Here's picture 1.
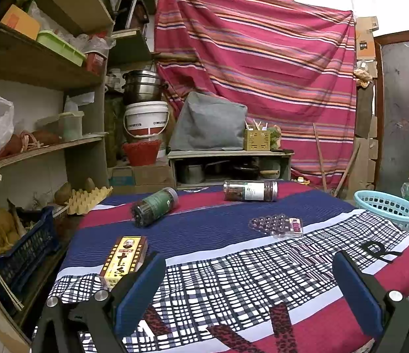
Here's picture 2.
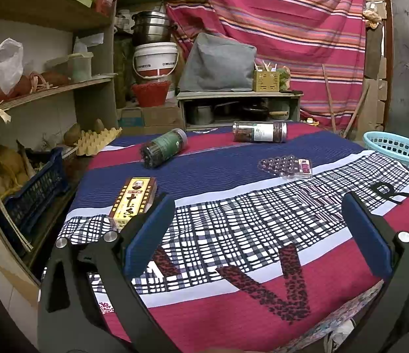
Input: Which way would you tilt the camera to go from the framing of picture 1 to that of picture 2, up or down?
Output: down
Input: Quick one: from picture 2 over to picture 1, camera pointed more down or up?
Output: up
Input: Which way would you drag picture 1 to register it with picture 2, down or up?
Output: up
